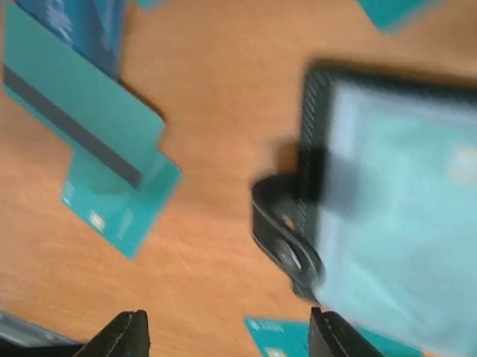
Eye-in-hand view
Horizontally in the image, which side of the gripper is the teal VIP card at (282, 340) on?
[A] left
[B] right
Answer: B
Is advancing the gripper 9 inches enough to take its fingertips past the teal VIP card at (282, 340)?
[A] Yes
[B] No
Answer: A
